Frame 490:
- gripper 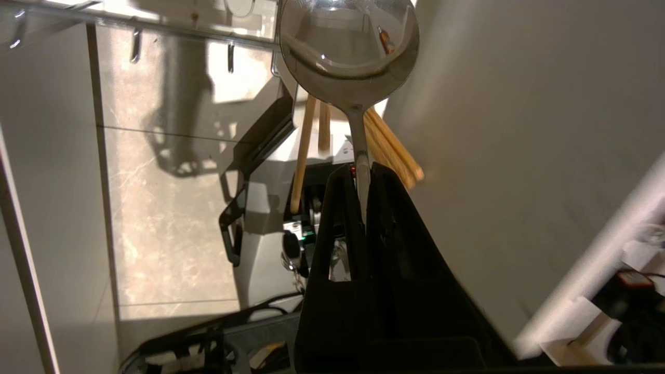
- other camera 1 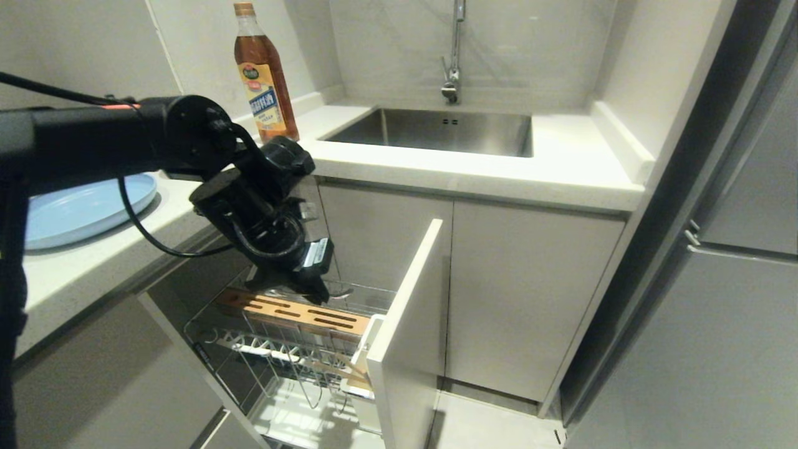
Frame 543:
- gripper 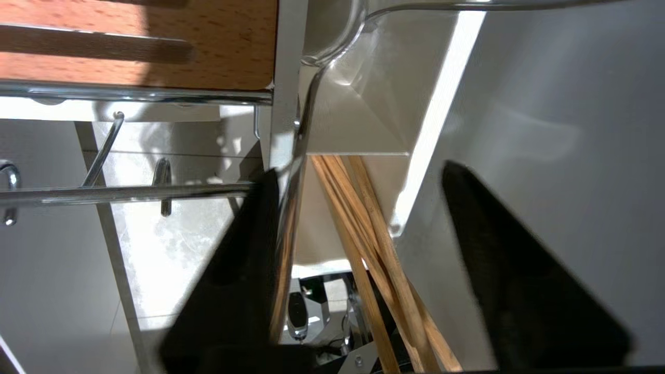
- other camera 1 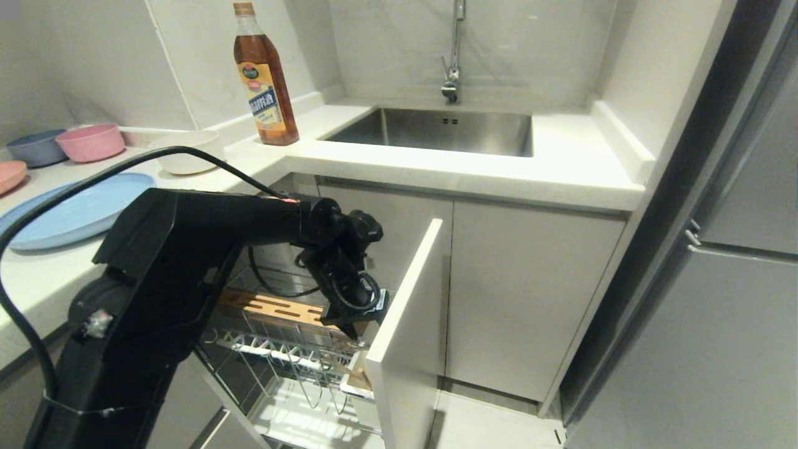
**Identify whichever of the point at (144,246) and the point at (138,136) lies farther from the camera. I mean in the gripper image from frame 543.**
the point at (144,246)

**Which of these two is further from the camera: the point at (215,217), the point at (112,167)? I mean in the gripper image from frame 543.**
the point at (215,217)

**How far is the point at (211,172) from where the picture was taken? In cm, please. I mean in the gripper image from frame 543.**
78.3 cm

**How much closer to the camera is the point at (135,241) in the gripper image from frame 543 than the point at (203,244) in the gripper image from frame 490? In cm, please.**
14.2 cm

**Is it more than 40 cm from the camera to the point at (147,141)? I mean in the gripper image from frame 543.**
yes

